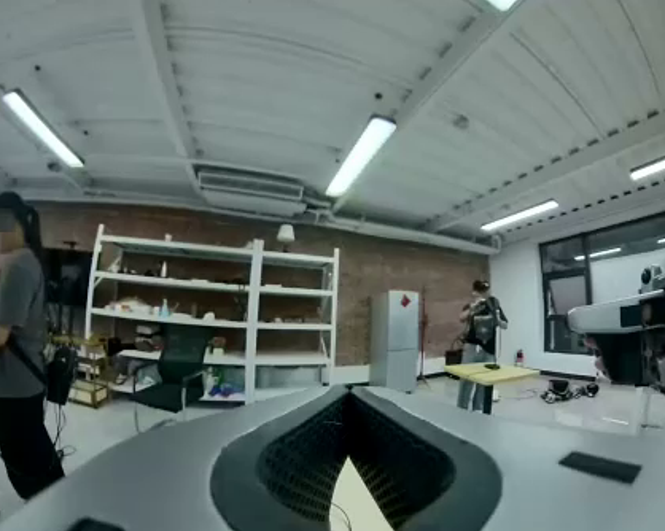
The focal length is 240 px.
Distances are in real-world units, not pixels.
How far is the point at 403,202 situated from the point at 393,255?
953 mm

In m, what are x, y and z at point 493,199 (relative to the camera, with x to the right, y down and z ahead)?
(2.252, -0.942, 2.892)

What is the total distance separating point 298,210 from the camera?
128.93 inches

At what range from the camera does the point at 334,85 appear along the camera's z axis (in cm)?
159.1

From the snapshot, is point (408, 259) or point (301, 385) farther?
point (408, 259)

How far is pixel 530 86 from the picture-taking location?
1.232 meters

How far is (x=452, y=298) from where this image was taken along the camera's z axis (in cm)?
437.7

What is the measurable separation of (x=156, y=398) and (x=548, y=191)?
5115 millimetres

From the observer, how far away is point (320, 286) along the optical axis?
11.733 feet

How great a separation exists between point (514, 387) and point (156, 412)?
4.934m

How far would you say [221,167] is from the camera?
8.547 ft

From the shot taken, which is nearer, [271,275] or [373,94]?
[373,94]

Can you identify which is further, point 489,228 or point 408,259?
point 408,259

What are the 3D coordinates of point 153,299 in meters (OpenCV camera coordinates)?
(-2.382, 0.444, 2.791)

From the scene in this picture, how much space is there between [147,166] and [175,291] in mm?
1656

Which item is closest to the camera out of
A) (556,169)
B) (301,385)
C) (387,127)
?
(387,127)

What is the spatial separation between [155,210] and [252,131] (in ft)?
6.557

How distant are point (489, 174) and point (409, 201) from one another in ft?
4.088

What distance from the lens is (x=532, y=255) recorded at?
157.96 inches

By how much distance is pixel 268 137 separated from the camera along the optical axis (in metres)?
2.227

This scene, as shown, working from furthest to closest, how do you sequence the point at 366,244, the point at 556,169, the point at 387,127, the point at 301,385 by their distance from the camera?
the point at 366,244 > the point at 301,385 > the point at 556,169 > the point at 387,127

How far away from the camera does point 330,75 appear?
1501 millimetres

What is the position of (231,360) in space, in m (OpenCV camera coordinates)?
(-1.167, 1.080, 2.547)
